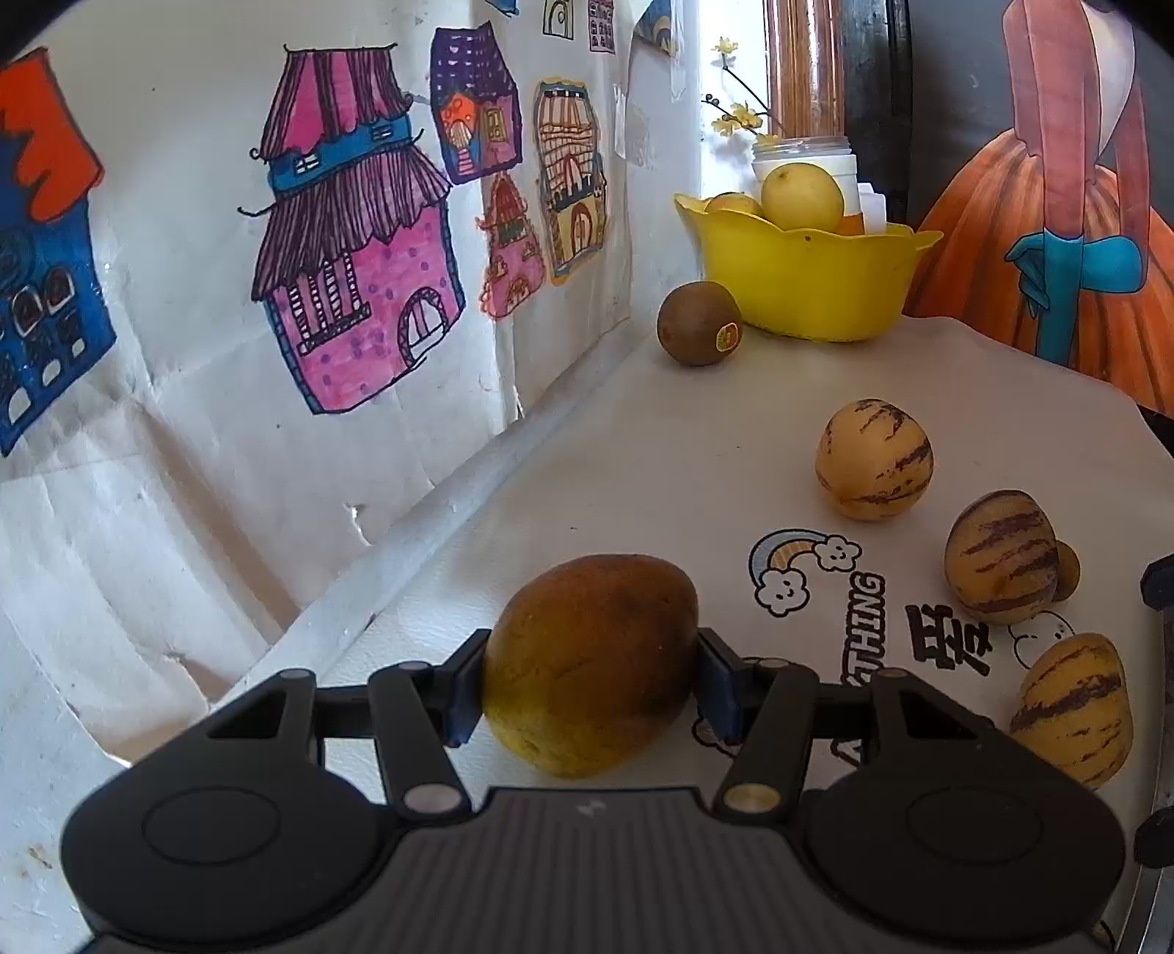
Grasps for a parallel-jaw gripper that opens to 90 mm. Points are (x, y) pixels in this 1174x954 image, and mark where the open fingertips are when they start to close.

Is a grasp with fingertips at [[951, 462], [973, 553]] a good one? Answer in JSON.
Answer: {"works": false, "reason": "misses"}

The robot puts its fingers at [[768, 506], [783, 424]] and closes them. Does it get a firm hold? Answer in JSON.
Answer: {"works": false, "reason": "misses"}

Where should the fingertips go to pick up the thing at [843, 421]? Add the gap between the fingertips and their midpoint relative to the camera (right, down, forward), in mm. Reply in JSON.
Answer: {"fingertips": [[808, 441], [927, 523]], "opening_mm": 71, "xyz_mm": [119, -13, 215]}

